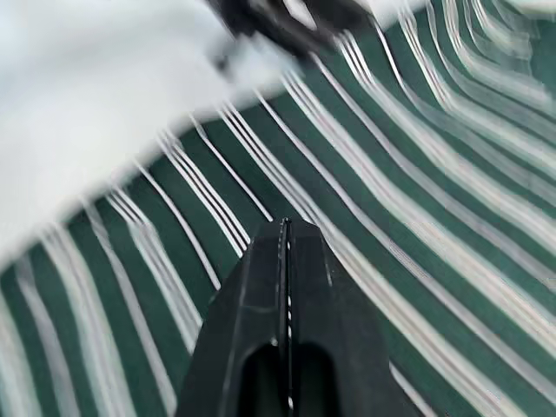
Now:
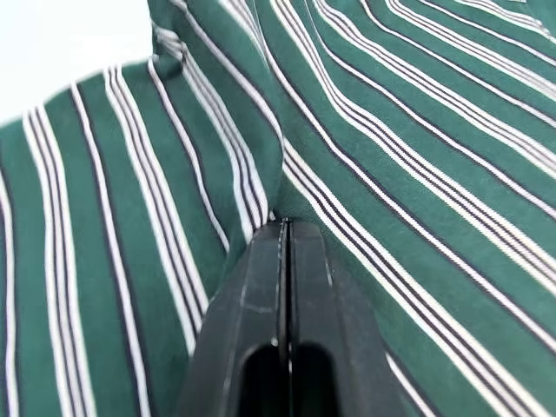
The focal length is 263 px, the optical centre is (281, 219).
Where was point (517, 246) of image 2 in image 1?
[508, 301]
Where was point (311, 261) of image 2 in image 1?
on the gripper
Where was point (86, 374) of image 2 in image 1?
out of view
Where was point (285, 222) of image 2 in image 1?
on the gripper
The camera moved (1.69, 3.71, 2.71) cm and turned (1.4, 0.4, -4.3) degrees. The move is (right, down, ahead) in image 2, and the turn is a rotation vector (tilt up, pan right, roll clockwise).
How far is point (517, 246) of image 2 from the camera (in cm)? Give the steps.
Match in image 1: (508, 301)
Lens distortion: small
Without the rotation = (508, 301) rotated by (-1.4, -0.4, 4.3) degrees = (500, 324)
Disparity in y = 324 - 246 = 78 px
Pixels from centre = 324 - 219 = 105 px
Depth = (focal length * move down - pixels from centre * move ahead) / disparity = (263 * 3.71 - 105 * 2.71) / 78 = (975.73 - 284.55) / 78 = 691.18 / 78 = 8.9 cm
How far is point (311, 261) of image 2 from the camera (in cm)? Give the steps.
Match in image 1: it moves with the camera, so can't triangulate
Depth by eye: about 6.7 cm
